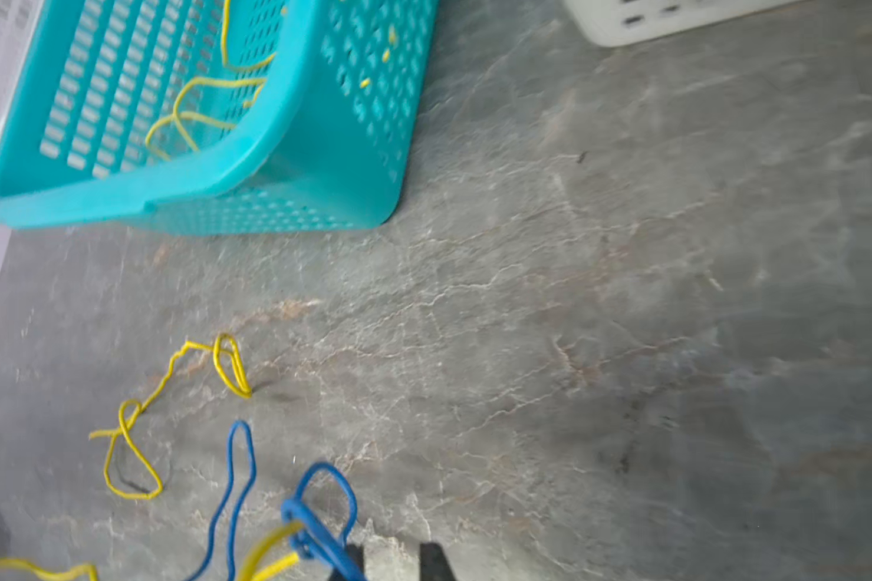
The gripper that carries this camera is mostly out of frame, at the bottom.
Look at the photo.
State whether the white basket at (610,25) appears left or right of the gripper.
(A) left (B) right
(B)
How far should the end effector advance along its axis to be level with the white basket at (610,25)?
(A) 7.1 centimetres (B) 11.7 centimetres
(B)
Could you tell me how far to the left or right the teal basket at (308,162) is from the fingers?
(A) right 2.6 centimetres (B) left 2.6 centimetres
(B)
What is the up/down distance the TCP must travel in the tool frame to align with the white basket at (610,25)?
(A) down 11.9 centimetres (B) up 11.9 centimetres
(B)
